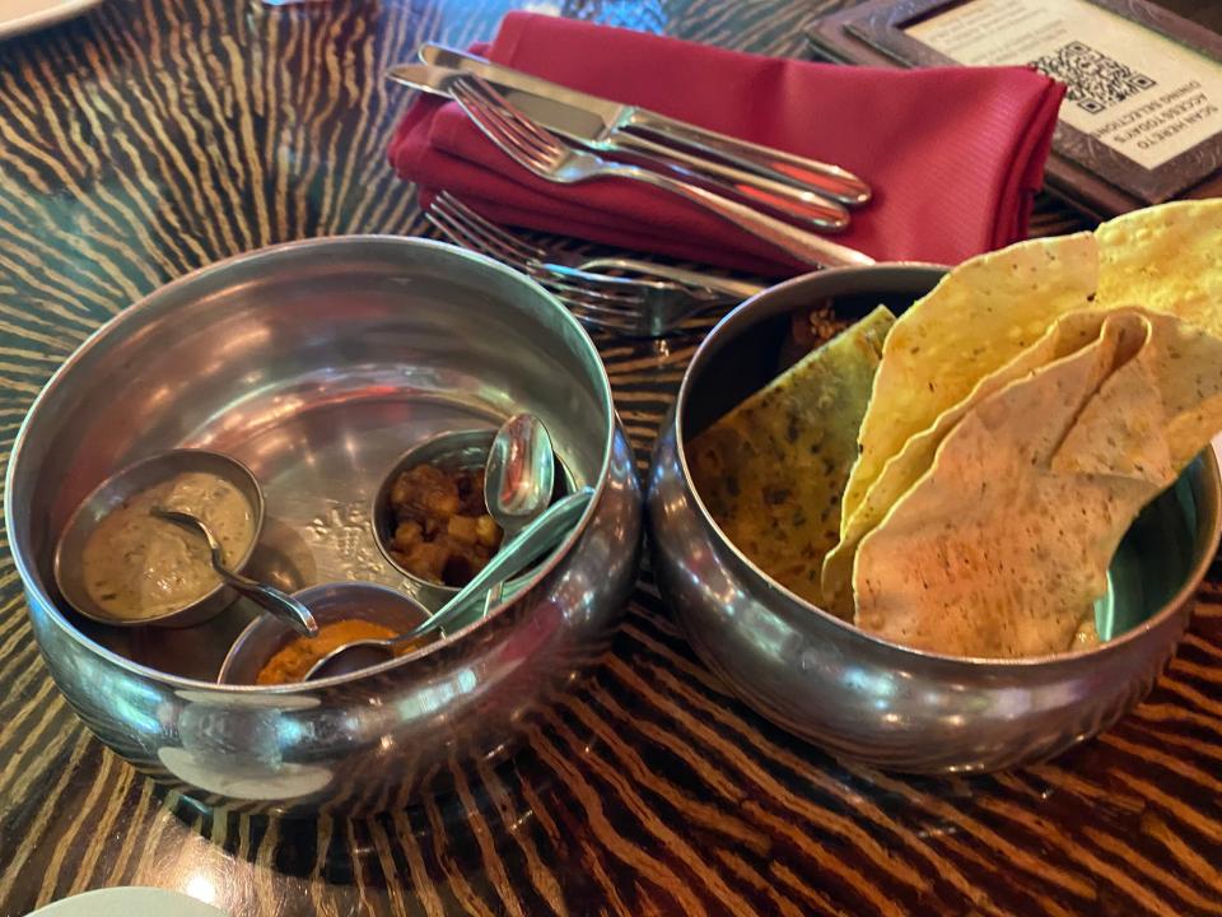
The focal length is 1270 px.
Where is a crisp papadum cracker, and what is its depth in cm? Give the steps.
Position in the image: (998, 524)
Edges: (919, 648), (1125, 320)
Size in the image = sqrt((1125 - 919)^2 + (648 - 320)^2) = 387 px
True size: about 10.2 cm
Distance = focal length * true size / size in the image = 1270 * 10.2 / 387 = 33.5 cm
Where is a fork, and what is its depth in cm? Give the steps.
Position in the image: (591, 166)
Edges: (453, 97), (873, 261)
Size in the image = sqrt((873 - 453)^2 + (261 - 97)^2) = 451 px
True size: about 17.5 cm
Distance = focal length * true size / size in the image = 1270 * 17.5 / 451 = 49.3 cm
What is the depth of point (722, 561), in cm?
34.2
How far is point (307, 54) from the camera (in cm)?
61.3
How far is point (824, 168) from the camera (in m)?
0.489
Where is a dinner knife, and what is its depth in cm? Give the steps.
Position in the image: (642, 148)
Edges: (393, 68), (848, 220)
Size in the image = sqrt((848 - 393)^2 + (220 - 68)^2) = 480 px
True size: about 18.7 cm
Distance = focal length * true size / size in the image = 1270 * 18.7 / 480 = 49.5 cm
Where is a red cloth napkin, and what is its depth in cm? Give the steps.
Position in the image: (787, 105)
Edges: (400, 130), (1046, 156)
Size in the image = sqrt((1046 - 400)^2 + (156 - 130)^2) = 647 px
True size: about 25.2 cm
Distance = focal length * true size / size in the image = 1270 * 25.2 / 647 = 49.5 cm
